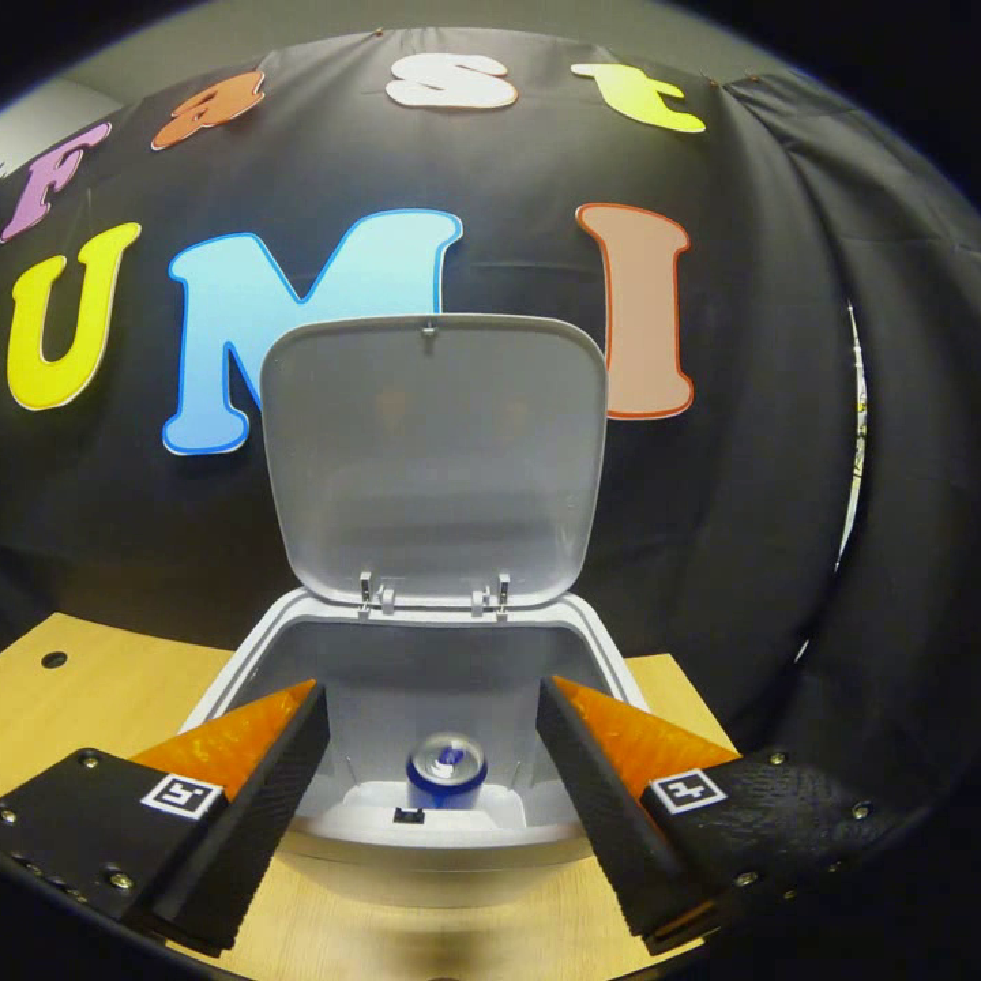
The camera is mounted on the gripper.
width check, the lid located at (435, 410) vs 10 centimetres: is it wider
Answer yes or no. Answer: Yes.
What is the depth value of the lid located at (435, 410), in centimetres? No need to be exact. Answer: Approx. 21 centimetres.
